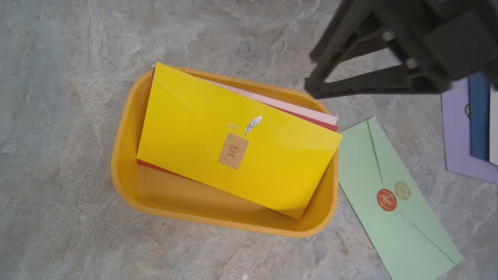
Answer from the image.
Is the yellow envelope seen at (270, 167)'s pixel column index in the image higher than the pale green envelope seen at (407, 235)'s?
No
Counting pixel columns from the left edge, does the shallow yellow plastic tray seen at (158, 193) come before the middle column?
Yes
Suppose the camera were aimed squarely at the pale green envelope seen at (407, 235). Which way, left or right, should it pan to center the yellow envelope seen at (270, 167)?
Left
